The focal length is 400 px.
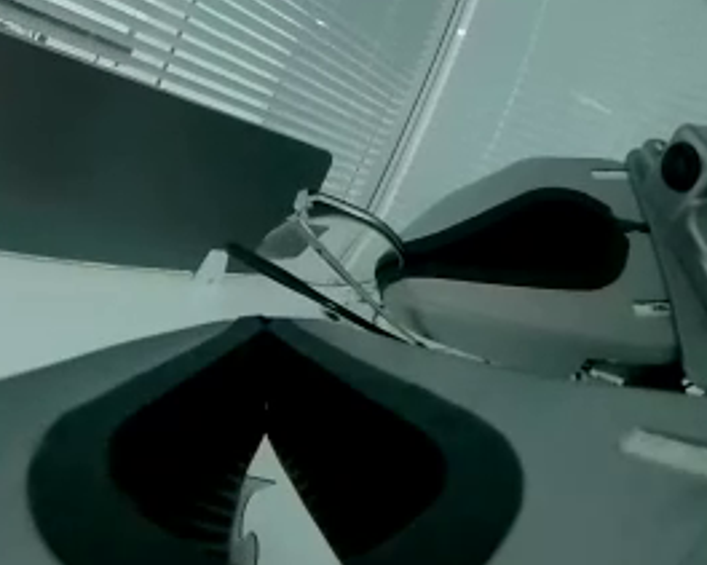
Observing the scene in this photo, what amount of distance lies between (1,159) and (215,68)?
286mm

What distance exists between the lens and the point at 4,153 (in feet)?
0.988

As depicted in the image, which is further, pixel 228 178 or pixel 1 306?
pixel 228 178

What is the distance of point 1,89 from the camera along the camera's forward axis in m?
0.263

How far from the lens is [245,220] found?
1.900 feet

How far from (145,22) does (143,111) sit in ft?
0.345

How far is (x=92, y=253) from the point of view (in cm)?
44.2

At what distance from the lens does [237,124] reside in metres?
0.473

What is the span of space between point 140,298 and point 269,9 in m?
0.427

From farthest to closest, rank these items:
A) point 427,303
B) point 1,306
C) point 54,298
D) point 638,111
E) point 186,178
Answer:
point 638,111, point 186,178, point 54,298, point 1,306, point 427,303

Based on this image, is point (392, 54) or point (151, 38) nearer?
point (151, 38)

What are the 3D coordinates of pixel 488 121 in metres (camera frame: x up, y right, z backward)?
(0.289, 0.270, -0.735)

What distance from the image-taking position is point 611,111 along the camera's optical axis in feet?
2.024

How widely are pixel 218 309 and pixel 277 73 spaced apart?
0.353 meters

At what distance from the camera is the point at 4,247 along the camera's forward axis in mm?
359

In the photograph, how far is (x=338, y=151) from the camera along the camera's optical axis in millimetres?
708

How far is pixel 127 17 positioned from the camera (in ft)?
1.062

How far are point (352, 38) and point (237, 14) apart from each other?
0.233m

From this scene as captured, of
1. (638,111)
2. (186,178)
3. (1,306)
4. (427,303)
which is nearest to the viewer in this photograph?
(427,303)

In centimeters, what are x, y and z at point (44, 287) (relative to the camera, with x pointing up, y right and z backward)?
(-3.1, -33.9, -38.9)

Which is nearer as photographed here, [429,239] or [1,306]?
[429,239]

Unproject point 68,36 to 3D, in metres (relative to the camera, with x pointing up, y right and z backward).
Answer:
(0.232, -0.289, -0.289)

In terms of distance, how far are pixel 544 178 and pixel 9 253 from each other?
507mm
